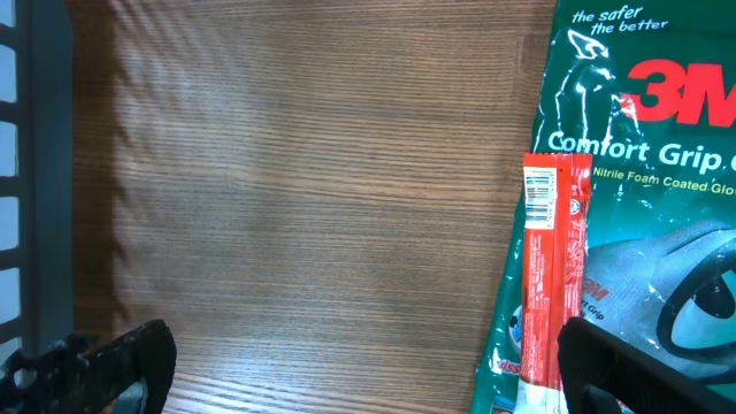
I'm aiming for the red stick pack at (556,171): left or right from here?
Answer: Hmm, right.
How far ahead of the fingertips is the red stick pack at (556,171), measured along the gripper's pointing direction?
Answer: The red stick pack at (556,171) is 4.3 in ahead.
